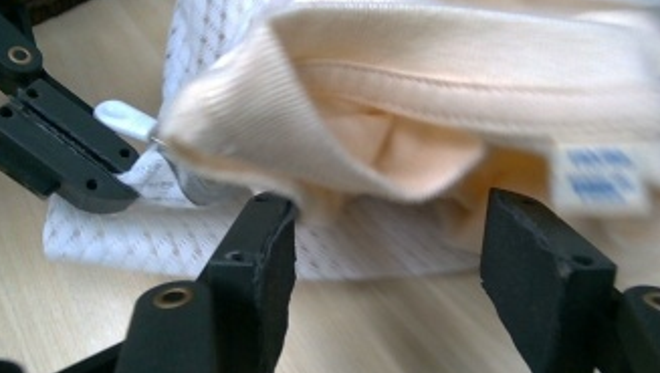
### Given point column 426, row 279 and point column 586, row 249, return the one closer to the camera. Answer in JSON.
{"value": "point column 586, row 249"}

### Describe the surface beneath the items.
It is a light-coloured surface with a wood-grain look.

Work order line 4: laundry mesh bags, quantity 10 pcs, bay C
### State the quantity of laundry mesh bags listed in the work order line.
The work order line lists 10 pcs.

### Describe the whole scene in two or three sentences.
A peach-coloured fabric item with a ribbed edge and a small white and blue label is held up close to the camera, near black gripper fingers. Behind it lies a white mesh fabric item with a zipper pull, and another black gripper reaches in from the left. Everything is above a light wood-look surface.

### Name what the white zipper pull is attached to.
The white mesh fabric item.

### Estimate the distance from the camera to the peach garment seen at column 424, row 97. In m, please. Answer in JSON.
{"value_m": 0.085}

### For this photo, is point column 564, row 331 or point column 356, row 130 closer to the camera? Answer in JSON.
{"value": "point column 564, row 331"}

